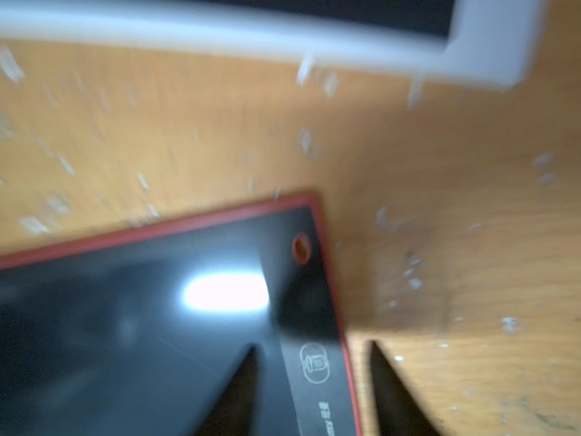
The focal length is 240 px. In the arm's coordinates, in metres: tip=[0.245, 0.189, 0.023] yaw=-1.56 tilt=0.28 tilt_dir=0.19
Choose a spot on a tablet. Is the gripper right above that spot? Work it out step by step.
Tablet: at (142, 320)
Spot straight below the gripper: (307, 327)
Gap right in the image: about -0.078 m
Gap up in the image: about 0.000 m
Image right, in the arm's axes = (cos(yaw), sin(yaw)) = (cos(-1.56), sin(-1.56)) = (0.011, -1.000)
Image up, in the arm's axes = (-sin(yaw), cos(yaw)) = (1.000, 0.011)
Move = gap right * image right + gap up * image up = -0.078 * (0.011, -1.000) + 0.000 * (1.000, 0.011) = (-0.001, 0.078) m
New position = tip + move = (0.245, 0.189) + (-0.001, 0.078) = (0.244, 0.267) m
Distance to move = sqrt((-0.001)^2 + 0.078^2) = 0.078 m
Lined up (within 0.02 m)? 0.078 >= 0.02, so no
